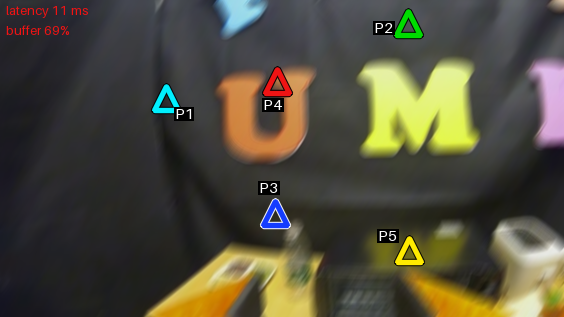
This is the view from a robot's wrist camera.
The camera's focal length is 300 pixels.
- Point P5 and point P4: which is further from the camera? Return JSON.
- {"value": "point P4"}
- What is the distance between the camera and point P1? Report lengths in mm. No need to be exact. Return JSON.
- {"value_mm": 973}
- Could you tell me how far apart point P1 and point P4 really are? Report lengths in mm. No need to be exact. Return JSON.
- {"value_mm": 416}
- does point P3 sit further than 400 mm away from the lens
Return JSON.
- {"value": true}
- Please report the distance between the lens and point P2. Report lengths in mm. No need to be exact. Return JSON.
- {"value_mm": 752}
